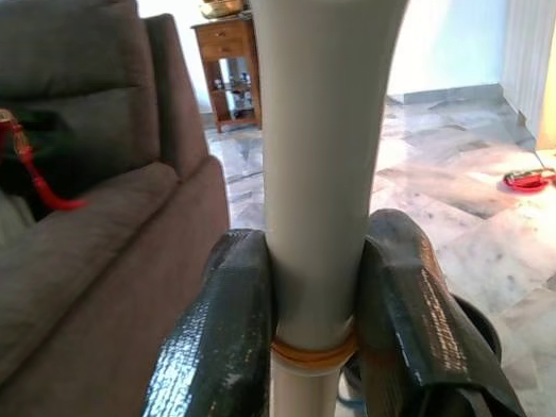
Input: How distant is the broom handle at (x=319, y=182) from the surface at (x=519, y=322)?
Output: Somewhere around 115.6 centimetres.
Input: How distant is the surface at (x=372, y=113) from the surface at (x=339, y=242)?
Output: Somewhere around 2.4 centimetres.
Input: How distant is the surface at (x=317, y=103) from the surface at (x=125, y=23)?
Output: Somewhere around 95.0 centimetres.
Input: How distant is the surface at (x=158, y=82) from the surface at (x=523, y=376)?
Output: Somewhere around 101.3 centimetres.
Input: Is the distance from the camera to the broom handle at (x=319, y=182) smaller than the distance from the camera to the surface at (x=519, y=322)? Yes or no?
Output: yes
